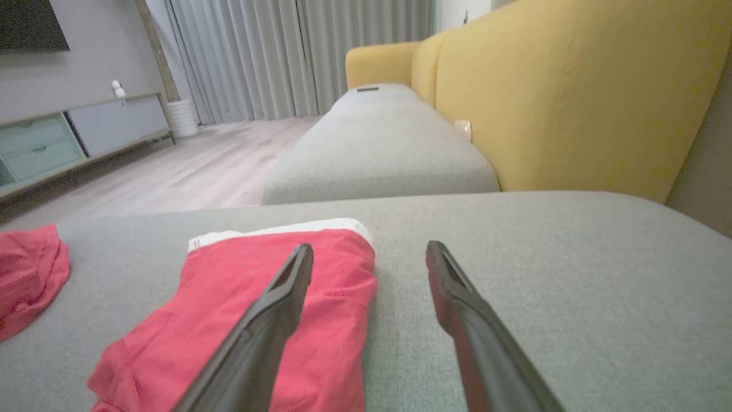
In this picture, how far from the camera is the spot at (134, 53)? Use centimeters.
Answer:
269.9 cm
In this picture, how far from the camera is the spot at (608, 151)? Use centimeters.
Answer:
50.1 cm
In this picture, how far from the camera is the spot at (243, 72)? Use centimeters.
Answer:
342.7 cm
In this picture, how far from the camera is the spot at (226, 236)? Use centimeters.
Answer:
24.1 cm
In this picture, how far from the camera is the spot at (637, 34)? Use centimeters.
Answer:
40.8 cm
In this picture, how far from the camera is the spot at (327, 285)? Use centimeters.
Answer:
18.6 cm
